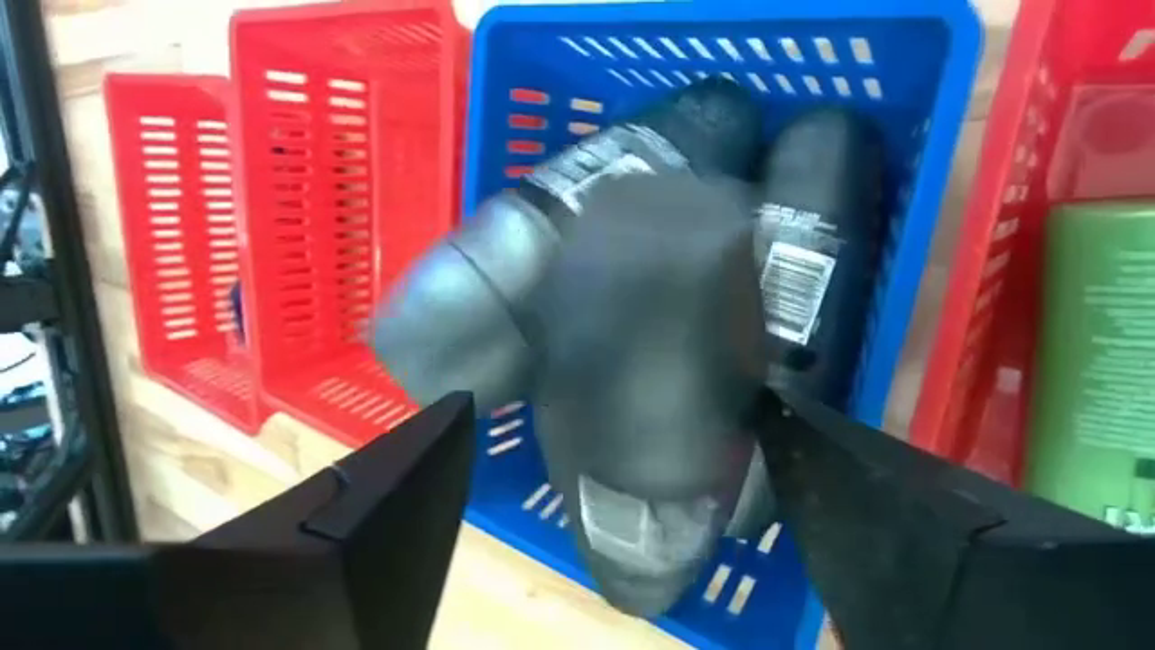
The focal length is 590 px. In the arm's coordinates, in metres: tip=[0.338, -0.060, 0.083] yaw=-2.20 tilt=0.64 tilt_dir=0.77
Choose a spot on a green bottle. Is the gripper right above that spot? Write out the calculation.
Green bottle: at (1101, 343)
Spot straight below the gripper: (630, 423)
Gap right in the image ≈ 0.071 m
Gap up in the image ≈ 0.013 m
Image right, in the arm's axes = (cos(yaw), sin(yaw)) = (cos(-2.20), sin(-2.20)) = (-0.589, -0.808)
Image up, in the arm's axes = (-sin(yaw), cos(yaw)) = (0.808, -0.589)
Move = gap right × image right + gap up × image up = 0.071 × (-0.589, -0.808) + 0.013 × (0.808, -0.589) = (-0.031, -0.065) m
New position = tip + move = (0.338, -0.060) + (-0.031, -0.065) = (0.307, -0.125) m
Length of the move = √((-0.031)² + (-0.065)²) = 0.072 m
Lined up (within 0.02 m)? 0.072 ≥ 0.02, so no
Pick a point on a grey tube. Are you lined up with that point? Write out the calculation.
Grey tube: at (605, 343)
Spot straight below the gripper: (630, 423)
Gap right in the image ≈ 0.001 m
Gap up in the image ≈ 0.018 m
Image right, in the arm's axes = (cos(yaw), sin(yaw)) = (cos(-2.20), sin(-2.20)) = (-0.589, -0.808)
Image up, in the arm's axes = (-sin(yaw), cos(yaw)) = (0.808, -0.589)
Move = gap right × image right + gap up × image up = 0.001 × (-0.589, -0.808) + 0.018 × (0.808, -0.589) = (0.014, -0.011) m
New position = tip + move = (0.338, -0.060) + (0.014, -0.011) = (0.352, -0.071) m
Length of the move = √(0.014² + (-0.011)²) = 0.018 m
Lined up (within 0.02 m)? 0.018 < 0.02, so yes
